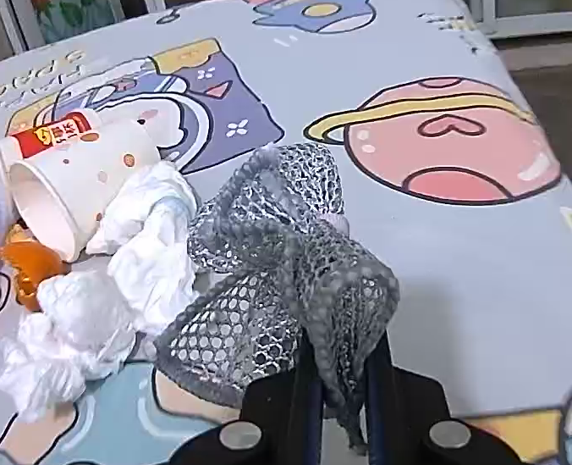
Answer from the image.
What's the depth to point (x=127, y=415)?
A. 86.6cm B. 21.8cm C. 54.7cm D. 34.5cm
B
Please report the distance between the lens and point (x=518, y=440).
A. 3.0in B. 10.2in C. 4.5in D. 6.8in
D
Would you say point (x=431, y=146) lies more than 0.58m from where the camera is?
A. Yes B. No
B
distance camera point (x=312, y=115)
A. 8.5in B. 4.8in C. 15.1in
C
